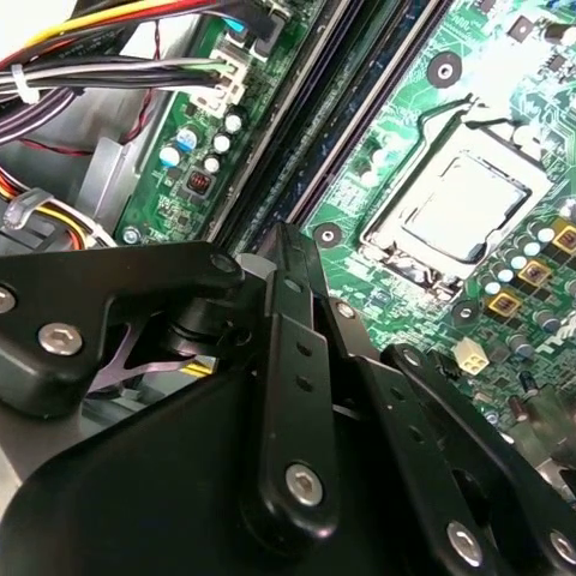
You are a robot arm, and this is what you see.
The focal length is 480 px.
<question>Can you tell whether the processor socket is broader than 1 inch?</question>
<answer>Yes.</answer>
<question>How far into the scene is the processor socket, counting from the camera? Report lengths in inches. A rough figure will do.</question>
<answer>Approx. 7 inches.</answer>
